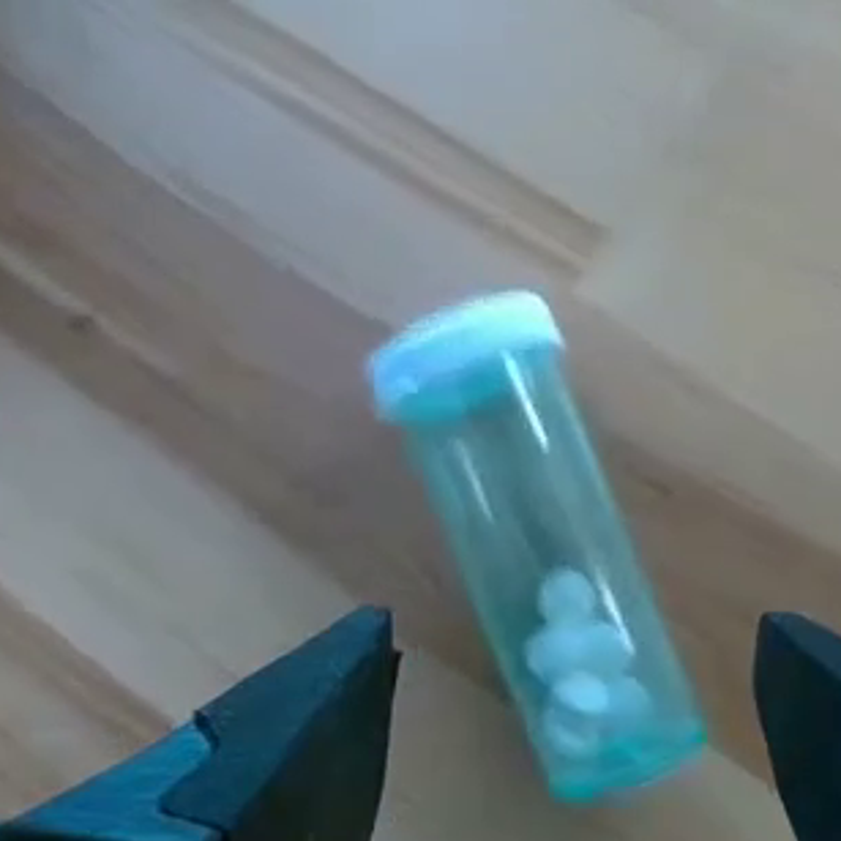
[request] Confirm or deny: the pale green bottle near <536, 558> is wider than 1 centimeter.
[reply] yes
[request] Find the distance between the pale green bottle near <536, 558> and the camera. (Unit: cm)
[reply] approx. 12.2 centimeters
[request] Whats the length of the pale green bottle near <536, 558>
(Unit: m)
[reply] approx. 0.069 meters
